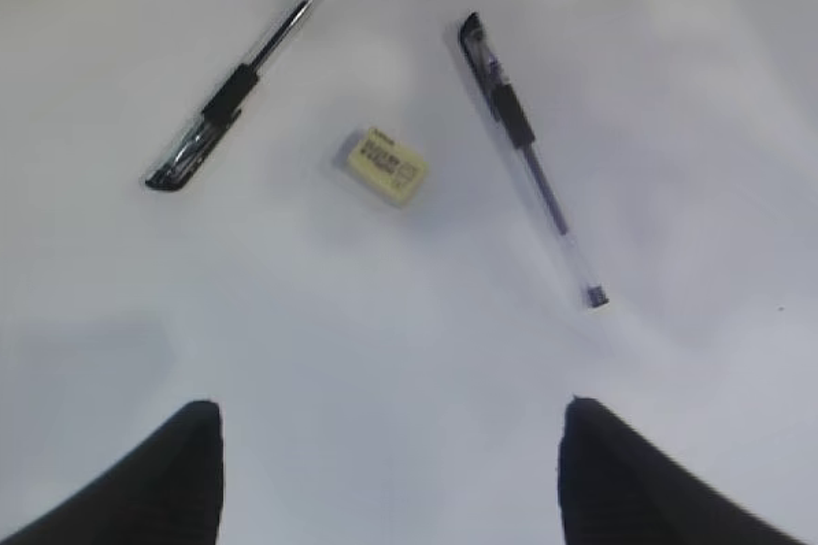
In tool terms, how much left/right and up/down until the tool tip points at the eraser (meters)?
0.00 metres to the left, 0.01 metres up

Robot self-check: advance 0.11 metres in gripper direction; still short of the eraser?
yes

